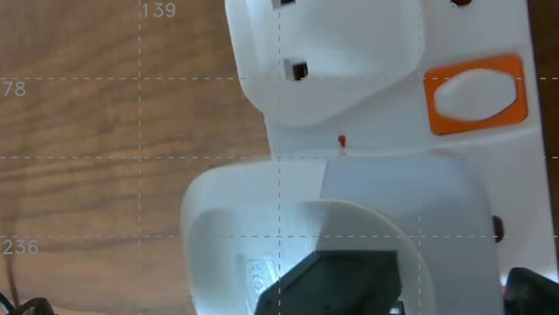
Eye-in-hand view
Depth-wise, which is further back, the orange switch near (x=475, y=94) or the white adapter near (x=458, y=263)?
the orange switch
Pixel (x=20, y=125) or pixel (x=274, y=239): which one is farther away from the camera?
pixel (x=20, y=125)
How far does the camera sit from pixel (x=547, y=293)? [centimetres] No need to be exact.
8 cm
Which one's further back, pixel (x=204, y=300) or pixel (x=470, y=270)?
pixel (x=204, y=300)
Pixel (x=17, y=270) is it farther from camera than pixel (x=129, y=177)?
yes
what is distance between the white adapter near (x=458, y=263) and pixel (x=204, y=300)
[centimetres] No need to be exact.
6 cm
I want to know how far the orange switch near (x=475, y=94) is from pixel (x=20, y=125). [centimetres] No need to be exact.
19 cm
